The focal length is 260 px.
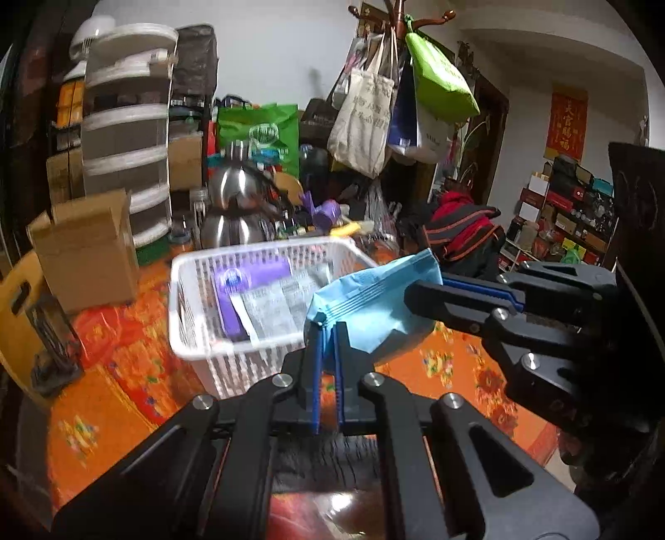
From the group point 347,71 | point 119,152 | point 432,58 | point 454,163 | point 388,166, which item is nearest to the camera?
point 119,152

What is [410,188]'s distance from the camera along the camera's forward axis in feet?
4.103

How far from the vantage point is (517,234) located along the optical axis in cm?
255.6

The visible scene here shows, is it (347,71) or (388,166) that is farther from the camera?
(388,166)

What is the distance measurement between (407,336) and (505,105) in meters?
4.030

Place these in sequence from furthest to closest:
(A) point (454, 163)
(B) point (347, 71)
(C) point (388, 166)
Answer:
1. (A) point (454, 163)
2. (C) point (388, 166)
3. (B) point (347, 71)

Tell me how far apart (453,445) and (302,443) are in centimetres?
27.2

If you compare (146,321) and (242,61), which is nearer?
(146,321)

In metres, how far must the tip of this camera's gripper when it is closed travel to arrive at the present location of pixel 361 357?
0.034

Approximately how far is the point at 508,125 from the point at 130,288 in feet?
13.633

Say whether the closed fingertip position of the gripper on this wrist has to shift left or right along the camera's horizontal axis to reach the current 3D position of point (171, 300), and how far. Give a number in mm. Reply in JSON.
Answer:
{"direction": "left", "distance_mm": 208}

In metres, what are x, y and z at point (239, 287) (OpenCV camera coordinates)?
(-0.139, 0.037, 0.394)

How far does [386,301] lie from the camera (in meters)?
0.145

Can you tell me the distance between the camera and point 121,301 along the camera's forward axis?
43.8 centimetres

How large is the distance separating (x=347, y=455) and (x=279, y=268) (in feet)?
1.022

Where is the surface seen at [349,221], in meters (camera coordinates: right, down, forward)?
(0.088, -0.155, 0.922)

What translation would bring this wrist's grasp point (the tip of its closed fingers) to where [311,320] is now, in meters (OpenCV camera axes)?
(-0.007, -0.005, 0.003)

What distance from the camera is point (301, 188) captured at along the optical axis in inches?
47.30

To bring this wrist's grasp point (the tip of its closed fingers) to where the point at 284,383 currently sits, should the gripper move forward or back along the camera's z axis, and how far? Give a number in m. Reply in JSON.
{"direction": "back", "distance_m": 0.051}

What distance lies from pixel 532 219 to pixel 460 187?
115.0 cm

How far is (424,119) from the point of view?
0.844 m

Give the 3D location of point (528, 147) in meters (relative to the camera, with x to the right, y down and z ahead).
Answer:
(2.665, -1.541, 2.309)

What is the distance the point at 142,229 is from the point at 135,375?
1.309ft

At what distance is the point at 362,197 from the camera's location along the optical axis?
1.150 meters

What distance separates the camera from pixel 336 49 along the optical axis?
139.7 centimetres

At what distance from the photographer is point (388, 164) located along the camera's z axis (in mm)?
1139

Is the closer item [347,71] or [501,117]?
[347,71]
